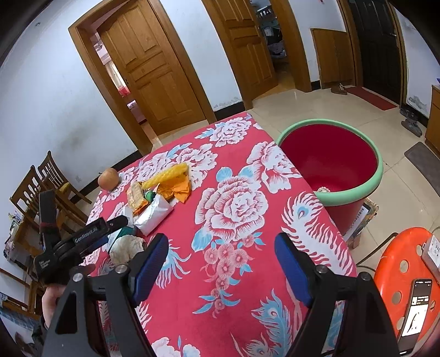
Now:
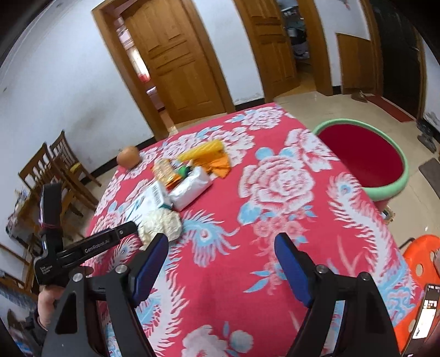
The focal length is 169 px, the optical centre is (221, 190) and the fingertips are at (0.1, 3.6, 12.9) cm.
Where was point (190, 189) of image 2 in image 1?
[151, 217]
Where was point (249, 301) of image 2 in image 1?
[197, 320]
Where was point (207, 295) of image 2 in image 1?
[165, 313]
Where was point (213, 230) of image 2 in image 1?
[171, 256]
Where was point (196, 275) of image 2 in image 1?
[156, 295]
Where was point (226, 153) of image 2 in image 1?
[189, 176]
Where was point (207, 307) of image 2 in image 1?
[165, 322]
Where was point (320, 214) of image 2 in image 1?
[269, 242]
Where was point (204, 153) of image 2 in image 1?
[167, 178]
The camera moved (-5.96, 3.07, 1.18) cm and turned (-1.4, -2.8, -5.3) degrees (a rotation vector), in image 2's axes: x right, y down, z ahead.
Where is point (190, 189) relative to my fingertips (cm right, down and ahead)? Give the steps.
Match in image 1: (151, 217)
Lens distortion: too large to triangulate
Depth ≈ 24.9 cm
Right of the camera = (x − centre x) × depth ÷ focal length = (190 − 221) × 24.9 ÷ 169 = -4.6 cm
Down from the camera = (y − centre y) × depth ÷ focal length = (189 − 190) × 24.9 ÷ 169 = -0.1 cm
From the fingertips = (right, down, depth) − fingertips = (-4.6, -0.1, 24.9) − (0.1, 3.6, 12.9) = (-4.7, -3.7, 12.0) cm
Between the fingers? no
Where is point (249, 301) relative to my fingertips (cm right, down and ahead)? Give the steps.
Match in image 1: (197, 320)
Lens distortion: too large to triangulate
Depth ≈ 14.2 cm
Right of the camera ≈ 2.8 cm
Down from the camera ≈ 11.2 cm
From the fingertips = (right, down, depth) − fingertips = (2.8, 11.2, 14.2) − (0.1, 3.6, 12.9) = (2.7, 7.6, 1.3) cm
Between the fingers? no
